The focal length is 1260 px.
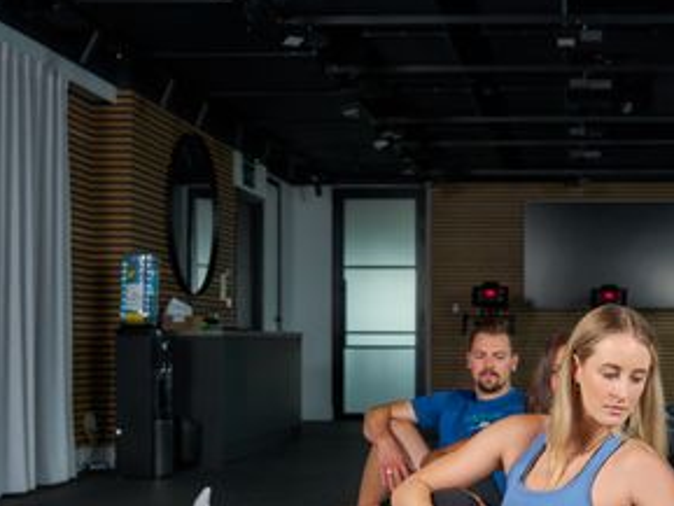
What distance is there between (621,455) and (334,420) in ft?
40.5

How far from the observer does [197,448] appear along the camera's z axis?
9522 millimetres

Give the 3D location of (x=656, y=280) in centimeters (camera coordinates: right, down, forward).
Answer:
(359, 30, 1383)

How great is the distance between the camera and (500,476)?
372 centimetres

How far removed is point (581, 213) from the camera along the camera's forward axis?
1408 centimetres

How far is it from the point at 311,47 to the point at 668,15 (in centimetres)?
222

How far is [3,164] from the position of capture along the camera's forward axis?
313 inches

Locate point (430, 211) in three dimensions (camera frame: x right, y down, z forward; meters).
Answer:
(1.11, -0.49, 14.83)

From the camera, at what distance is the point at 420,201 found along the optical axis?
14.9 metres

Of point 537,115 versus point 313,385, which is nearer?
point 537,115

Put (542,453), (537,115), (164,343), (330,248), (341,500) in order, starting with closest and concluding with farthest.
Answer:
(542,453) → (341,500) → (164,343) → (537,115) → (330,248)

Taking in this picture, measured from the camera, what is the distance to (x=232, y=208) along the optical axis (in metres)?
12.3

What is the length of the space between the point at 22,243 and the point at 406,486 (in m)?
5.88

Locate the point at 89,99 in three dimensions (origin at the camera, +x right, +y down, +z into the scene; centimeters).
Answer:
(-171, -107, 944)

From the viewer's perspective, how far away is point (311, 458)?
10259 mm

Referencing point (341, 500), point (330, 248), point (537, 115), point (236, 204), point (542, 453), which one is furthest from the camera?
point (330, 248)

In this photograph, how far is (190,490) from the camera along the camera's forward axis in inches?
320

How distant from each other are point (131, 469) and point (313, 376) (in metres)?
6.10

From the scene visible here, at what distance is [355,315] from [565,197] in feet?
9.31

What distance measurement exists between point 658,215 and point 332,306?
394 centimetres

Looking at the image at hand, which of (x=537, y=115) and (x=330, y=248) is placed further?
(x=330, y=248)

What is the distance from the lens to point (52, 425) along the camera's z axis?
8.50 m

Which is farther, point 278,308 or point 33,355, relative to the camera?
point 278,308
